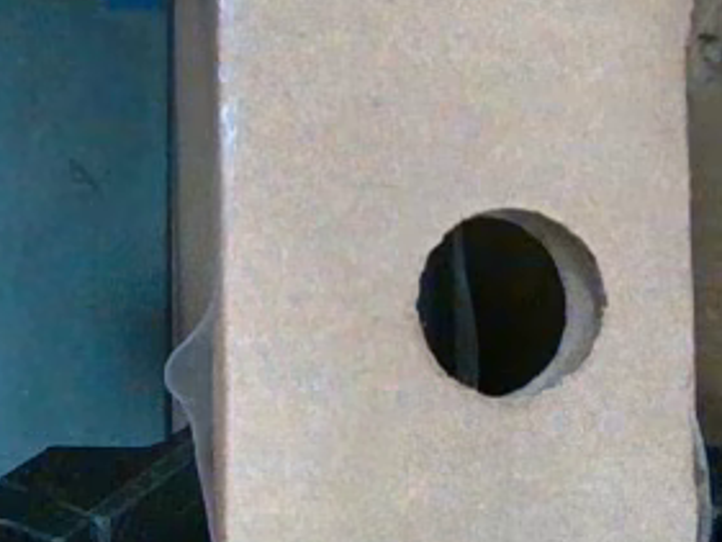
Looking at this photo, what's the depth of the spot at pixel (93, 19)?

I'd say 26.7 centimetres.

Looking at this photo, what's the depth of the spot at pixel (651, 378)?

I'd say 11.9 centimetres.

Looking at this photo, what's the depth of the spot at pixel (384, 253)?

I'd say 11.4 centimetres.

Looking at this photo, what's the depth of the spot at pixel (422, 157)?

I'd say 11.6 centimetres.

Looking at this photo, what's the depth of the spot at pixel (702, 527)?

I'd say 12.2 centimetres.

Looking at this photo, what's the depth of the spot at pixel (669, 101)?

I'd say 12.2 centimetres.

